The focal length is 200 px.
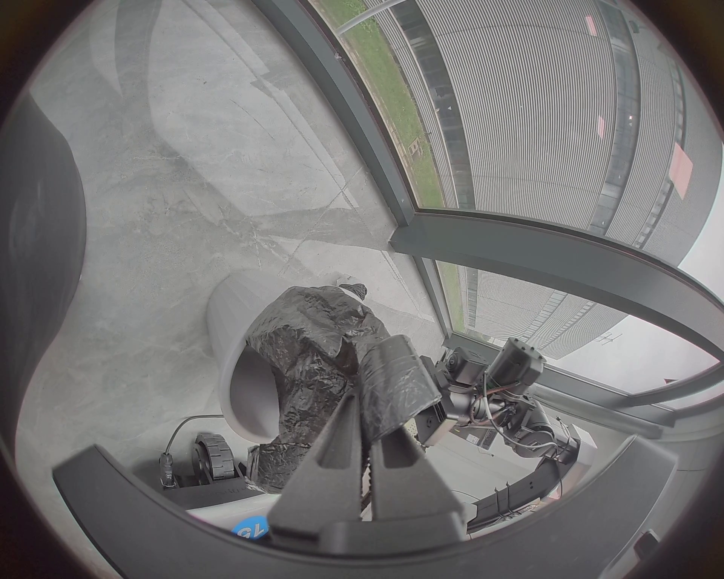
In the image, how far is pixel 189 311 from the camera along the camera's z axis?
280 millimetres

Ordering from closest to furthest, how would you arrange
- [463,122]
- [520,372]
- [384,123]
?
[520,372], [463,122], [384,123]

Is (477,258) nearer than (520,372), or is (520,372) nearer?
(520,372)

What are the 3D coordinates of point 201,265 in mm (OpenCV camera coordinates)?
(-279, -44, 281)

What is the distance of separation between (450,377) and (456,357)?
0.078 ft

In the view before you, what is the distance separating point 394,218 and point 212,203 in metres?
0.552

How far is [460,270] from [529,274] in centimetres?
48.8

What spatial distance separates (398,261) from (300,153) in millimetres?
522

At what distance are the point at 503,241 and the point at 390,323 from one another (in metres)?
0.554

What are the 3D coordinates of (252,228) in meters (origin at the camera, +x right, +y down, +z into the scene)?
(-0.209, -0.117, 0.337)

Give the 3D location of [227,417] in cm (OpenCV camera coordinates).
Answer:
(-13.3, 12.6, 14.8)

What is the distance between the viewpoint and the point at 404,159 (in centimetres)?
50.8

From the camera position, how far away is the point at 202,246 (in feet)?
0.904

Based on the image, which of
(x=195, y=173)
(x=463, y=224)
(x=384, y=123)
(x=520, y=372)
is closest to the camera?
(x=520, y=372)

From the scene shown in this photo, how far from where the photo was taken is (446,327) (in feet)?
5.037

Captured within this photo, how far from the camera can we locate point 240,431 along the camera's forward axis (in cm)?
15.6

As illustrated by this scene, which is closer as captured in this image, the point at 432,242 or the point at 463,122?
the point at 463,122

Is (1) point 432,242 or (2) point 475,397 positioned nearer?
(2) point 475,397

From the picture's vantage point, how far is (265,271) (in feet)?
1.246

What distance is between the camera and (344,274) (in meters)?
0.559

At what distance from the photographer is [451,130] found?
353 millimetres

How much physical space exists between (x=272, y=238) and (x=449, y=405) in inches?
15.89

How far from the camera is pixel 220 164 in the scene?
254mm
